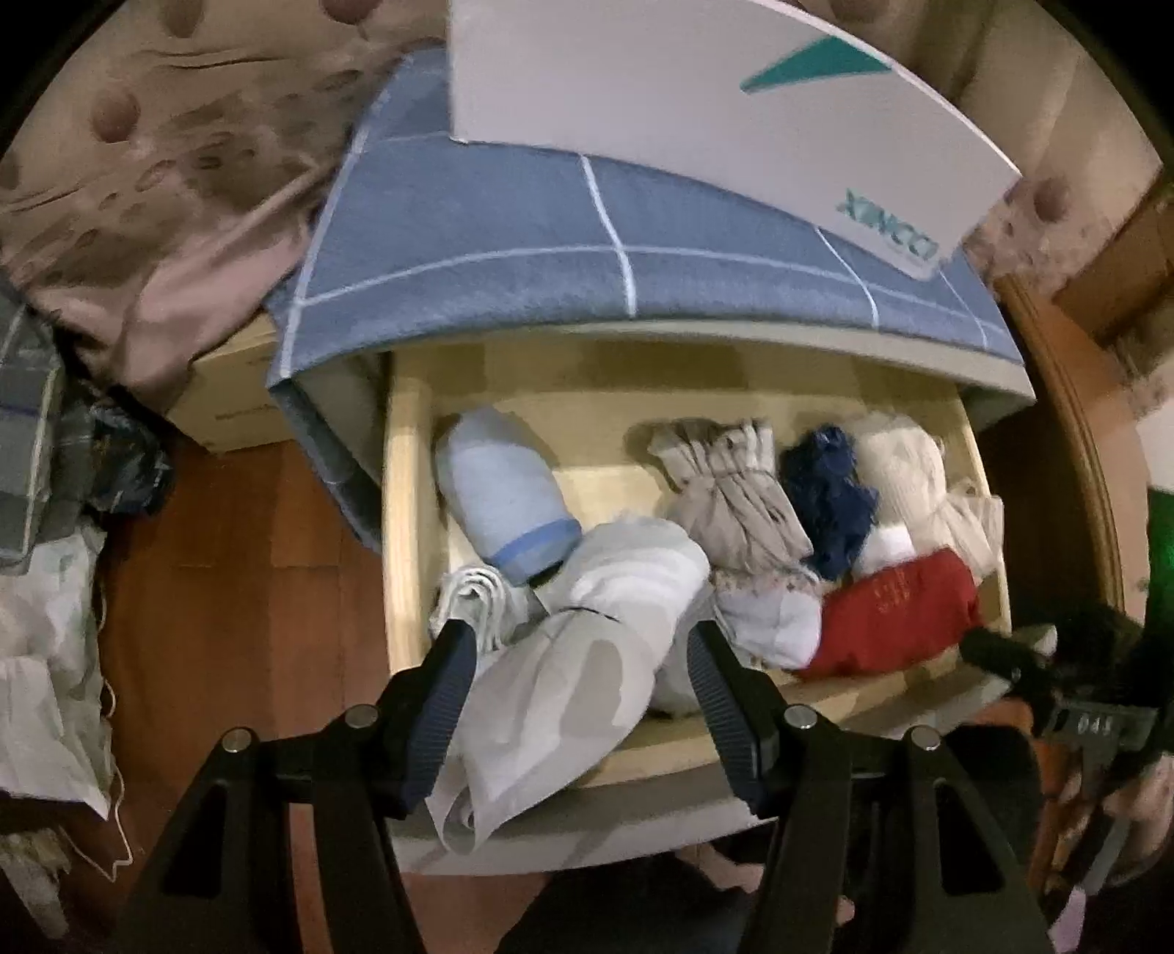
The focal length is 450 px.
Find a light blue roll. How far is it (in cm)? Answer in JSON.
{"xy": [499, 488], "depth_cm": 23.8}
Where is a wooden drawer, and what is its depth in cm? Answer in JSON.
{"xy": [593, 398], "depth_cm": 31.0}
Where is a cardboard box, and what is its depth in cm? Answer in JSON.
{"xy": [226, 409], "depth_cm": 46.5}
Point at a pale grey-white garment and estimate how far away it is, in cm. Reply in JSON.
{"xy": [731, 505], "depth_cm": 25.2}
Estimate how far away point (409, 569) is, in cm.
19.2
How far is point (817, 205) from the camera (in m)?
0.179
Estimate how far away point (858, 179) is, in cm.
15.3
